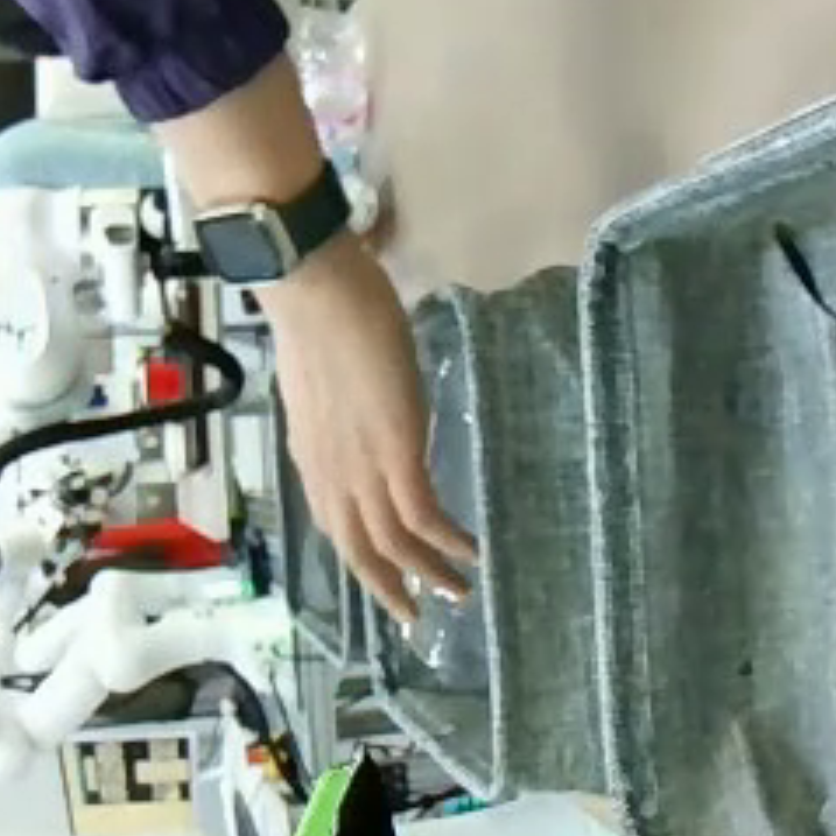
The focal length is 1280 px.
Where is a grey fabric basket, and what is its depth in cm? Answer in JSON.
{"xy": [512, 729], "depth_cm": 49.5}
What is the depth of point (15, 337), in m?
0.941
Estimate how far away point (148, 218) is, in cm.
92.8
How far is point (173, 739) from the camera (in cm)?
318.0
